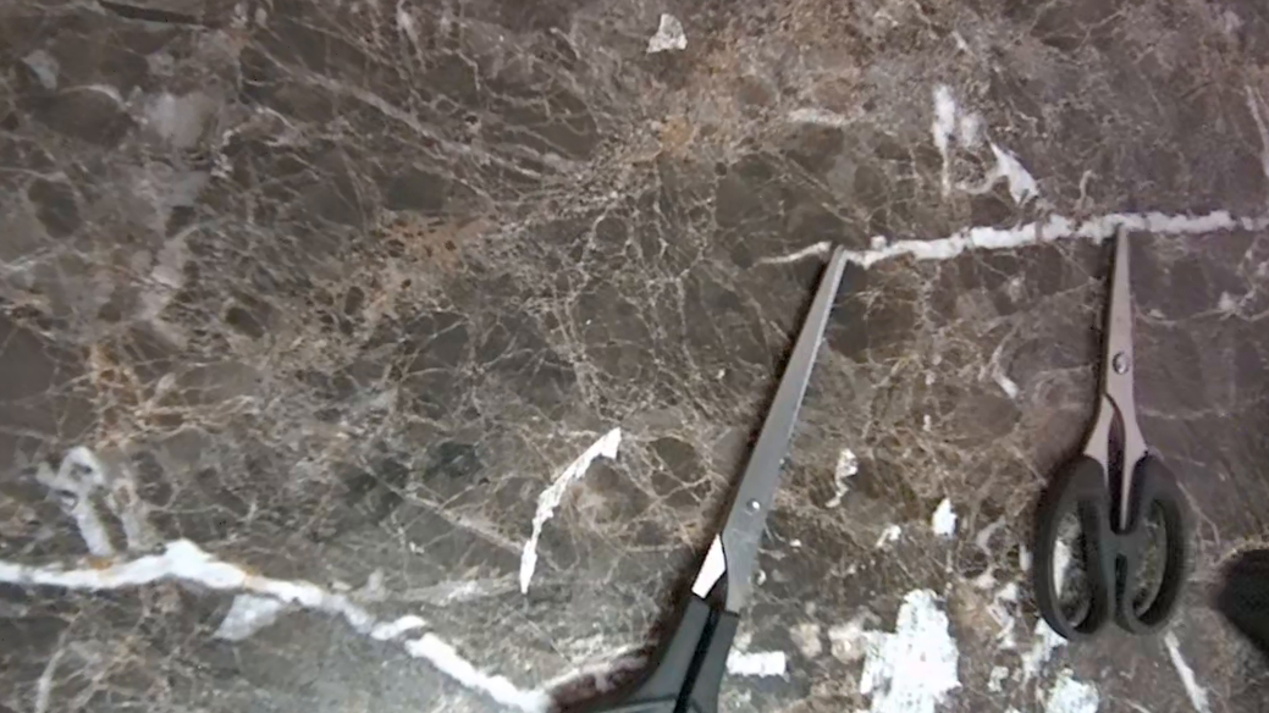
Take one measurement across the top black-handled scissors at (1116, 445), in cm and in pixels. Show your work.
True span ≈ 10.2 cm
Edge pixels: (1104, 623), (1128, 270)
Apparent span = √((1128 - 1104)² + (623 - 270)²) = 354 px
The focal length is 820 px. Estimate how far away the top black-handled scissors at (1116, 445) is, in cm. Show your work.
Depth = focal length × true span / apparent span = 820 × 10.2 / 354 = 23.6 cm
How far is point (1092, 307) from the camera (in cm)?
24.7
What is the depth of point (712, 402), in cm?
20.8
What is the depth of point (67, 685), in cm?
16.4
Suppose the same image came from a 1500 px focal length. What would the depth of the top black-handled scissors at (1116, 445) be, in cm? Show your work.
Depth = focal length × true span / apparent span = 1500 × 10.2 / 354 = 43.2 cm
